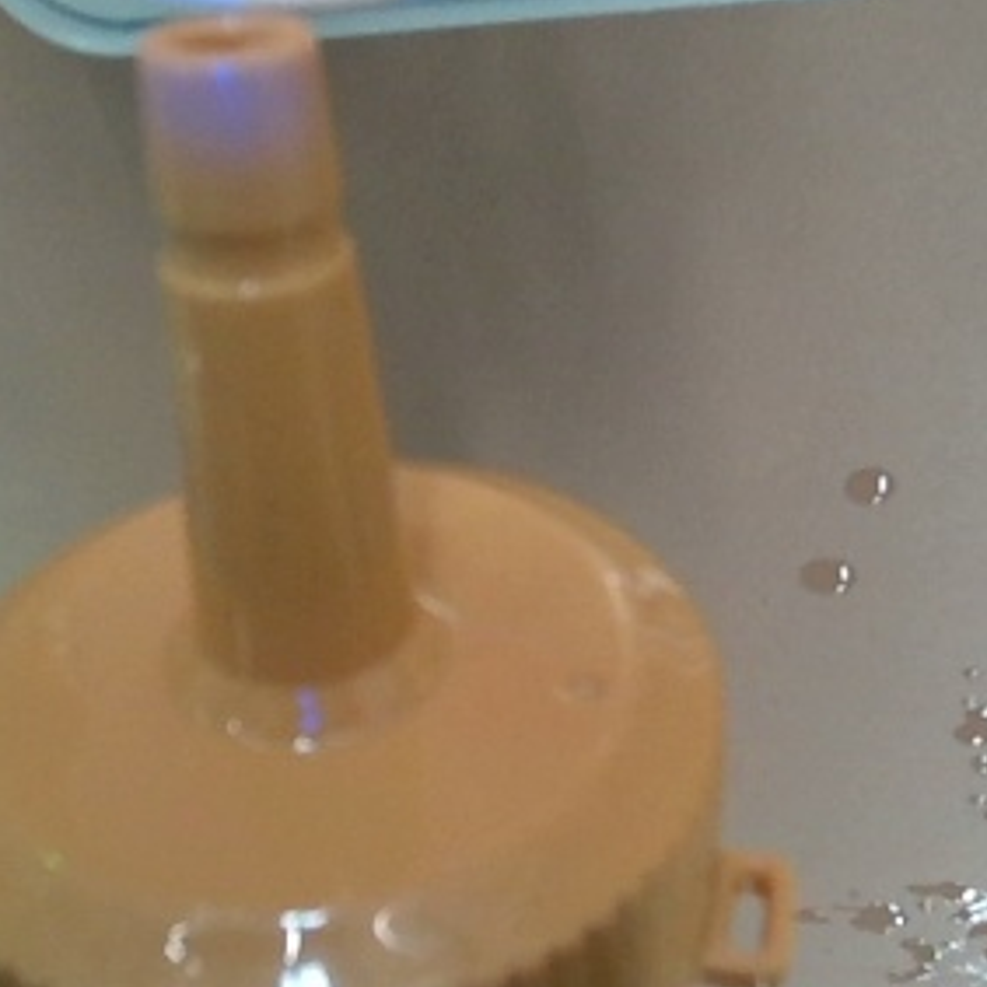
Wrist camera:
Input: Guess how far the nozzle at [260, 334] is from the lens. Reply in plain English.
Output: I'd estimate 80 mm.
Input: What's the span of the nozzle at [260, 334] along its longest direction? Reply in plain English.
Output: Around 44 mm long.
Input: Planning a pinch grasp on the nozzle at [260, 334]: how wide is it? Reply in plain English.
Output: Just about 13 mm.
